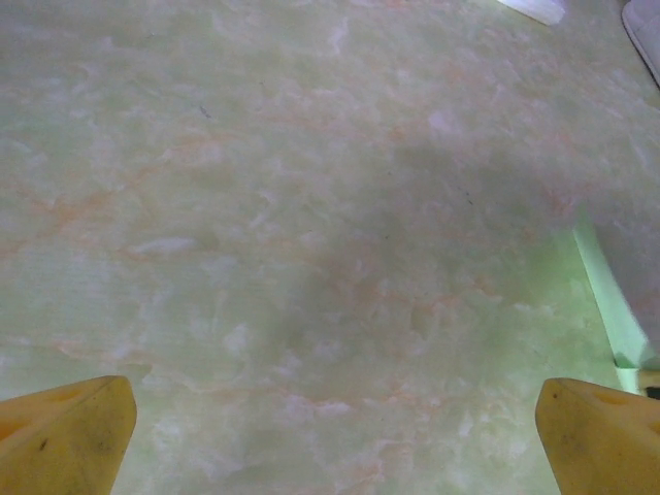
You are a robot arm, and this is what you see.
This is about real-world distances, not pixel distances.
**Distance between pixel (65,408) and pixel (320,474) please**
I get 159 millimeters.

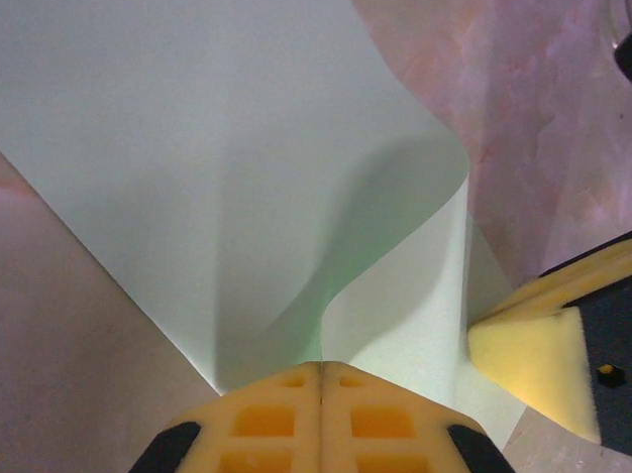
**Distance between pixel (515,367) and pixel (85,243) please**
I get 117 millimeters.

